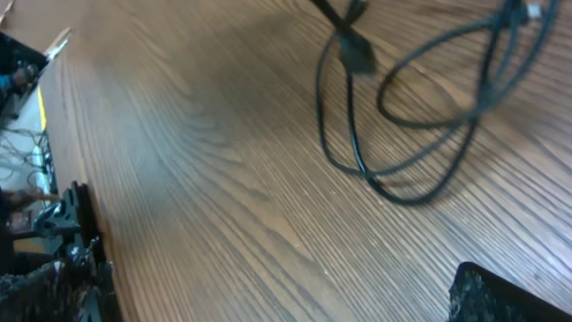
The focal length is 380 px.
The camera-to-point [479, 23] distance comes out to 10.8 inches.
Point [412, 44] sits 11.7 inches from the camera.
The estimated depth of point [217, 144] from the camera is 15.2 inches.
